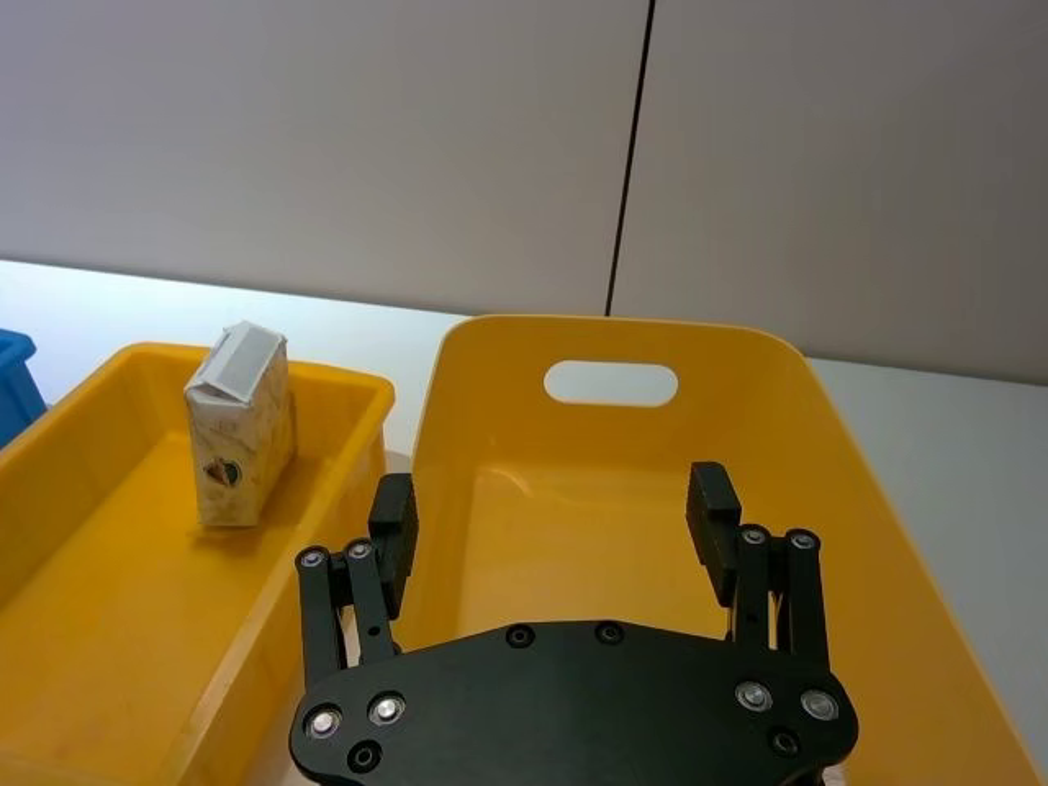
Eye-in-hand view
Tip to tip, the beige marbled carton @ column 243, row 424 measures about 11.2 centimeters.
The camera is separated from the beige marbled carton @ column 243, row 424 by 31.3 centimeters.
